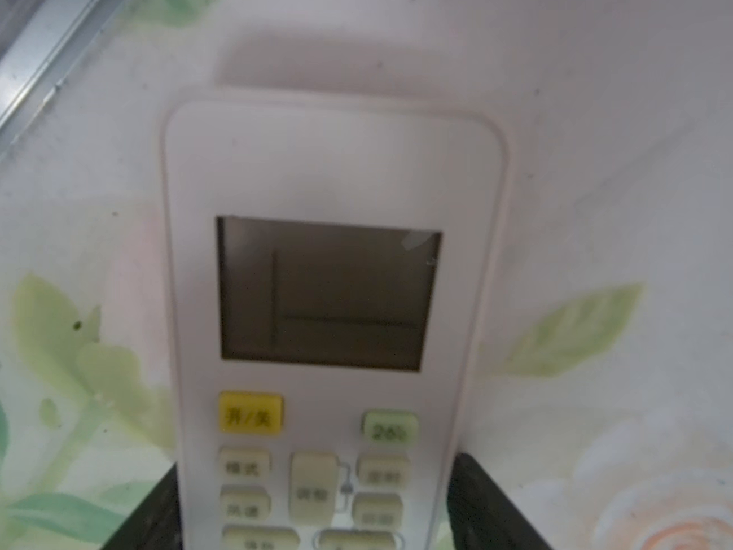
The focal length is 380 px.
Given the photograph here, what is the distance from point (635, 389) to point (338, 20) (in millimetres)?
98

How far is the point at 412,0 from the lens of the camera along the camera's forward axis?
65 millimetres

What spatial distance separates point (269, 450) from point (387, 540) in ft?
0.106

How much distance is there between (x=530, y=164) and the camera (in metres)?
0.076

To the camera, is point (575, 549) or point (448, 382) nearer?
point (448, 382)

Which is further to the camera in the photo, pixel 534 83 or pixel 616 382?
pixel 616 382

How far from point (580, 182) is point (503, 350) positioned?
0.036 m

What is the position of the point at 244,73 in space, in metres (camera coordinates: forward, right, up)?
(0.066, -0.022, 0.034)

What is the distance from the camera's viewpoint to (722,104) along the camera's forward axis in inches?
2.97

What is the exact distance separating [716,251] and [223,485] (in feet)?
0.357

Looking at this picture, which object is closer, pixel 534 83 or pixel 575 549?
pixel 534 83

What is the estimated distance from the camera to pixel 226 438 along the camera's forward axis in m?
0.070

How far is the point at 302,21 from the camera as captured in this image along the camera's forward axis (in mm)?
64

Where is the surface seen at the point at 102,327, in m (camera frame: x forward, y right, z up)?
(0.080, -0.059, -0.011)

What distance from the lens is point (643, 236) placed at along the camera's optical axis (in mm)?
83

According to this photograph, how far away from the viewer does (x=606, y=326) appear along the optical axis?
0.292ft

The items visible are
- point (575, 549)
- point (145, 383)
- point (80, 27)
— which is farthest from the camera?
point (575, 549)

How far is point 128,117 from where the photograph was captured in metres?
0.067

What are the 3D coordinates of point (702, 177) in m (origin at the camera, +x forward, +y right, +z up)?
(0.080, 0.064, 0.018)

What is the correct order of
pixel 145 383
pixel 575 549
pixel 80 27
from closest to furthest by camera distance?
pixel 80 27 → pixel 145 383 → pixel 575 549

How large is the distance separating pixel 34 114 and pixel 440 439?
97mm

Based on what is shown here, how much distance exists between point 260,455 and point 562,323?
6.8cm

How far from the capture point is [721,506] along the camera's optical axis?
110 millimetres
